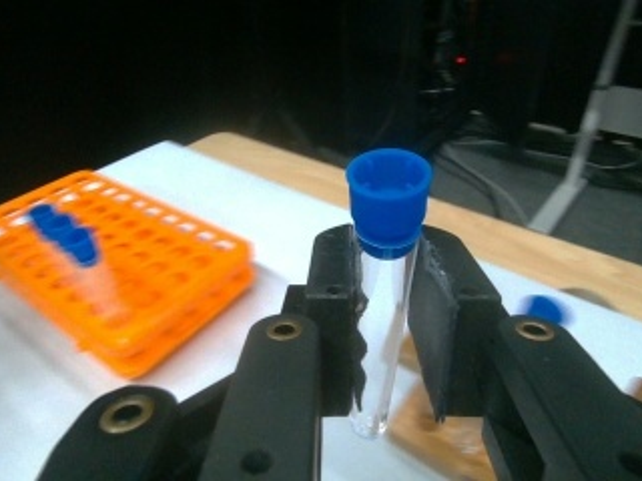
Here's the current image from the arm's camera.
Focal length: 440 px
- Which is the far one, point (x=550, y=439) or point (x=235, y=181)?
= point (x=235, y=181)
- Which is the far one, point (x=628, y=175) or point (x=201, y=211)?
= point (x=628, y=175)
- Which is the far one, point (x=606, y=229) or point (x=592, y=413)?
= point (x=606, y=229)
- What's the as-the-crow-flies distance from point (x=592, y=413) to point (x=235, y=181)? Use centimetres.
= 49.5
